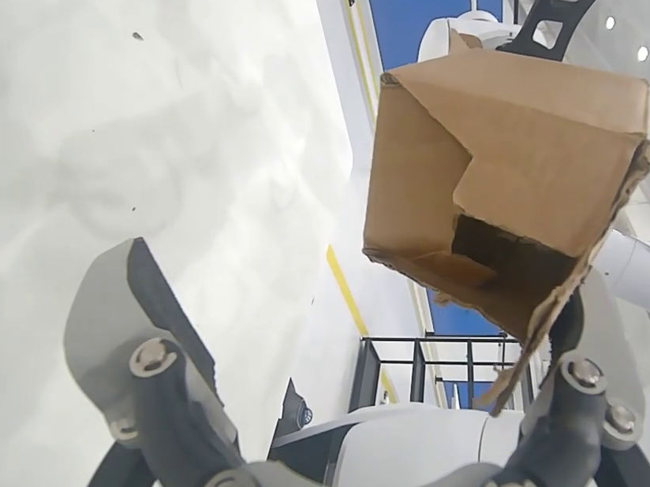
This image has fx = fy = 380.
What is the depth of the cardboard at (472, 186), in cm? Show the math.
Real size ≈ 7.5 cm
Endpoints: (376, 128), (591, 259)
Size in the image = √((591 - 376)² + (259 - 128)²) = 252 px
Distance = focal length × real size / size in the image = 380 × 7.5 / 252 = 11.3 cm
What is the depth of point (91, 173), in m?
0.192
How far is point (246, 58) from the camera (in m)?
0.341
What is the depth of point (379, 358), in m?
2.777
